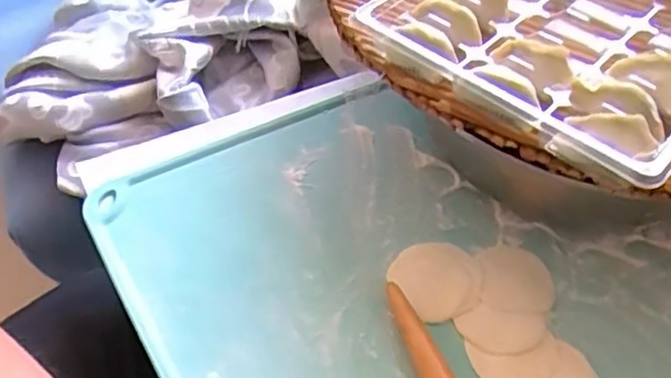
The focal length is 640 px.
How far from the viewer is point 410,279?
1.465 feet

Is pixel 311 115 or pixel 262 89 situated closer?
pixel 311 115

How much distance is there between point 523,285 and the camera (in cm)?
45.1

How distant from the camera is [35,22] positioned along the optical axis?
2.979 feet

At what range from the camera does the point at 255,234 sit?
47.9 centimetres

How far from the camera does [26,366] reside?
246 mm

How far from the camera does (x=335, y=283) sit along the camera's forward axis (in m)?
0.45

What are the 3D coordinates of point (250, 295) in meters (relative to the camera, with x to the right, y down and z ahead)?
(-0.059, 0.073, 0.445)

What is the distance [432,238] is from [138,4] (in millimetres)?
576

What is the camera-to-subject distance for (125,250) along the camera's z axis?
0.47 m

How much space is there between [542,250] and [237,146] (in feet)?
0.84

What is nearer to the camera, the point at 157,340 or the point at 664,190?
the point at 664,190

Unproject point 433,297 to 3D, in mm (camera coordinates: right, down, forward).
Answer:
(67, 73, 438)

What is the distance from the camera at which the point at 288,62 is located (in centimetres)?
68.8

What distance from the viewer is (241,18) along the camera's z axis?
692 mm

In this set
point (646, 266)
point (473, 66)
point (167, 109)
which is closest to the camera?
point (473, 66)

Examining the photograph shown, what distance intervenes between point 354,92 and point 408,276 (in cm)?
20.7

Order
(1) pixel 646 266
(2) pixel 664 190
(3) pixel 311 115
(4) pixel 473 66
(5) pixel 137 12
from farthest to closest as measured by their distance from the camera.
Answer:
(5) pixel 137 12, (3) pixel 311 115, (1) pixel 646 266, (4) pixel 473 66, (2) pixel 664 190

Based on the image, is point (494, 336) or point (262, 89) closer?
point (494, 336)

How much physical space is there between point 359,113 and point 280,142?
0.08 metres

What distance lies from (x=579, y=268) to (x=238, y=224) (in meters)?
0.25

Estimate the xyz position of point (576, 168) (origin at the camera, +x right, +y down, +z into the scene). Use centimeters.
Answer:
(14.0, -1.2, 37.5)

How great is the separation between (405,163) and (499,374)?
7.56 inches
